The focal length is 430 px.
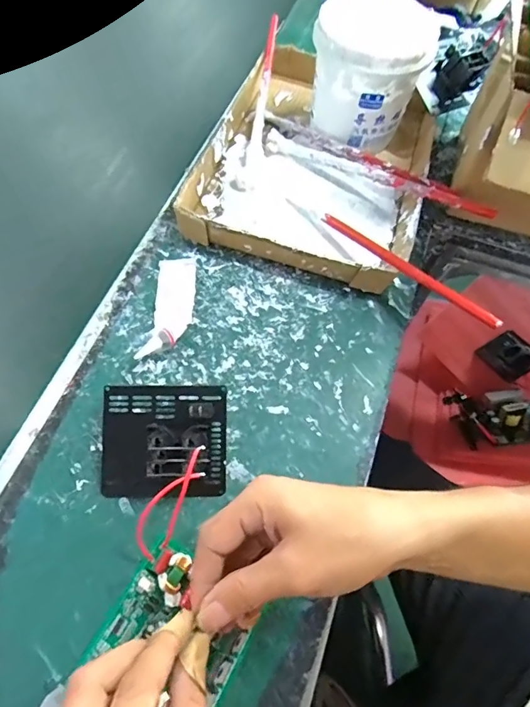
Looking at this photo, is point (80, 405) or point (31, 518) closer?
point (31, 518)

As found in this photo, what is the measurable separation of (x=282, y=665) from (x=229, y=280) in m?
0.327

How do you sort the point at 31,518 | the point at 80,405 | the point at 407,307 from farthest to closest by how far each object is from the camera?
the point at 407,307 > the point at 80,405 > the point at 31,518

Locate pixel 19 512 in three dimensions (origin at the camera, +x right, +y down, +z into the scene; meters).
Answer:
(-0.193, 0.125, 0.336)

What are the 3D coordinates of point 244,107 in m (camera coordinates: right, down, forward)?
(-0.026, -0.310, 0.539)

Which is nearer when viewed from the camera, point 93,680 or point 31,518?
point 93,680

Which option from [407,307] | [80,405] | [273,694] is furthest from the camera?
[407,307]

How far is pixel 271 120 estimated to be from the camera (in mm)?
535

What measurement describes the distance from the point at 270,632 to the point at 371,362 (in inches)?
9.23

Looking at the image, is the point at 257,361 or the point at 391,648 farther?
the point at 391,648

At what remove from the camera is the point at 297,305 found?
429 mm

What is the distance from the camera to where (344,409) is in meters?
0.382

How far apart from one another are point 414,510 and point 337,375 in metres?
0.173

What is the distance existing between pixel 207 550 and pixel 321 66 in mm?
491

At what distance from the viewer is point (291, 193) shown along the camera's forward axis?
19.36 inches

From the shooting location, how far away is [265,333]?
16.22 inches

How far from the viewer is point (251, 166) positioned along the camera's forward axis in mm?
502

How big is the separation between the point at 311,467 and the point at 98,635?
0.640 ft

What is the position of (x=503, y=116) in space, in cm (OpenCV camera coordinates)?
(20.9, -20.7, 37.4)

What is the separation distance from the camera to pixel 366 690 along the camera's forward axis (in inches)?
31.15

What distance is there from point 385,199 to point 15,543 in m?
0.493

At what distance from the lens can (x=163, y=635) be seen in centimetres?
21.6

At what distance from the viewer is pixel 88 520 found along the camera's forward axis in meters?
0.334
